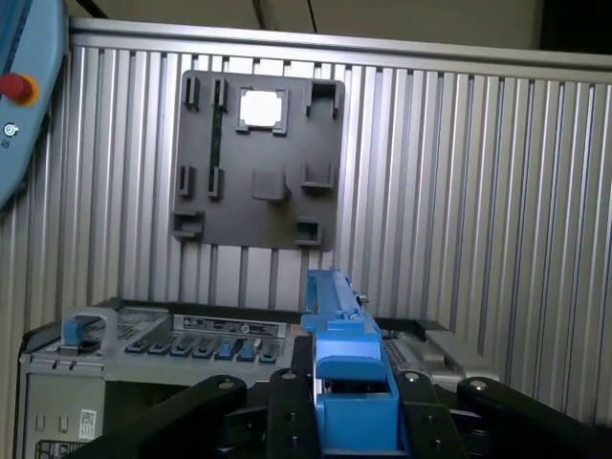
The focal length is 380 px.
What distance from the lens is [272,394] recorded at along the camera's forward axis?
10.3 cm

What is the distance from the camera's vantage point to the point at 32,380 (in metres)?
0.311

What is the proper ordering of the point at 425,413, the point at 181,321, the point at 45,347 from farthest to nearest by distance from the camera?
the point at 181,321
the point at 45,347
the point at 425,413

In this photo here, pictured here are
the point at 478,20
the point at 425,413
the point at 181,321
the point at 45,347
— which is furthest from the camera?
the point at 478,20

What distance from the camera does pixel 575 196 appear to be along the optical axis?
492 mm

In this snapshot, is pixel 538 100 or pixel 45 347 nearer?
pixel 45 347

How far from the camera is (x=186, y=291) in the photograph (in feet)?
1.573

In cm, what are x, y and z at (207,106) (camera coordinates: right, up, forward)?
(-12.2, 16.1, 47.3)

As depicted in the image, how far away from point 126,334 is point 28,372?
88mm

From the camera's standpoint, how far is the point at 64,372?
312 mm

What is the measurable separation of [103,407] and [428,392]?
31.2 centimetres

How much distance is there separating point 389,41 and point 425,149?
14.5 centimetres

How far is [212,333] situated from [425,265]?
10.95 inches

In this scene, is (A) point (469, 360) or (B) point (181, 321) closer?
(A) point (469, 360)

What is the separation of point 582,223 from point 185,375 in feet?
1.694

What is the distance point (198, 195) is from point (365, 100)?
9.88 inches

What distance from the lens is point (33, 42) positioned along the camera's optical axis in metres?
0.448

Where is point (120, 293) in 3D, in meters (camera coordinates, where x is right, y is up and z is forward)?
(-0.234, -0.074, 0.477)

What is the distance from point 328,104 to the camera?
0.479 metres

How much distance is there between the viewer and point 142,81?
1.611 feet

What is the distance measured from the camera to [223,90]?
46.5cm

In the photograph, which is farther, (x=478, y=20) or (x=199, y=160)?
(x=478, y=20)

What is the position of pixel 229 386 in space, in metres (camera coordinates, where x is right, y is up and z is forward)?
(-0.022, -0.043, 0.108)
